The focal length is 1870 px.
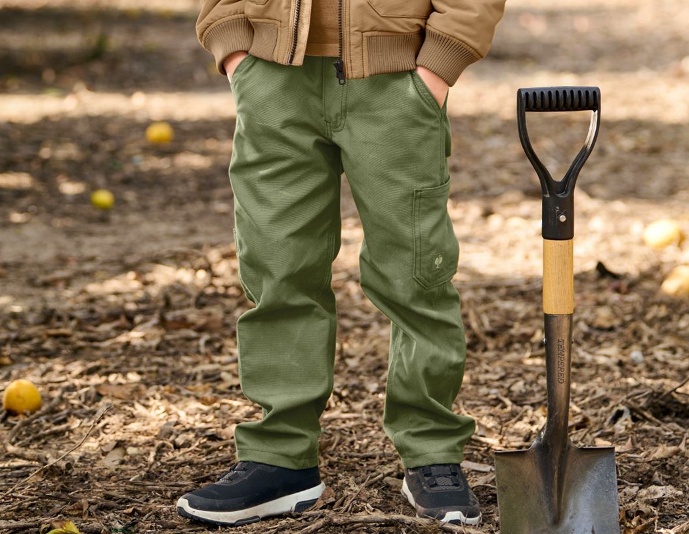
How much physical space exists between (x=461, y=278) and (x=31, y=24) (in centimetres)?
1506

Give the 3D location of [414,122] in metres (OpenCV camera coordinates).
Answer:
(0.18, -0.37, 4.84)

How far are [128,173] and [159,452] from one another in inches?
293

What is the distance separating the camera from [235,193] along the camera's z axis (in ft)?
16.9

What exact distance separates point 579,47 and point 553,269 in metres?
19.3

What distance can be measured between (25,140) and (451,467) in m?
9.87

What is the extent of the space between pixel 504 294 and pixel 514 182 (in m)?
3.71

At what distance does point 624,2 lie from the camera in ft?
107

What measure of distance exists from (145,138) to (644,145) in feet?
13.0

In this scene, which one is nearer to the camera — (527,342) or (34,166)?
(527,342)

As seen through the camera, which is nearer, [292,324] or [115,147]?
[292,324]

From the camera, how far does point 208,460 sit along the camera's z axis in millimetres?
5930

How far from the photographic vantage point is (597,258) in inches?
378

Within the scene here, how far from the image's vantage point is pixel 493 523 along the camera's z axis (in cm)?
511

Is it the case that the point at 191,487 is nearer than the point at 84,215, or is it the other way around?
the point at 191,487

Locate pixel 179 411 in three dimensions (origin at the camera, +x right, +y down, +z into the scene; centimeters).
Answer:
(-59, 52, 668)

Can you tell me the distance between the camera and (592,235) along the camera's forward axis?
10267 millimetres

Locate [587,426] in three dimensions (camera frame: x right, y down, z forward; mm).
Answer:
(809, 529, 6224)

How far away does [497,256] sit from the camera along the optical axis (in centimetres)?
990

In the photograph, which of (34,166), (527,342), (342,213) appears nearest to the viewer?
(527,342)

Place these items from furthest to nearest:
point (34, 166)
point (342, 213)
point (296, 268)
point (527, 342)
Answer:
point (34, 166) > point (342, 213) > point (527, 342) > point (296, 268)

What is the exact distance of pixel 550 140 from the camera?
47.3ft

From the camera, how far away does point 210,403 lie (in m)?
6.80
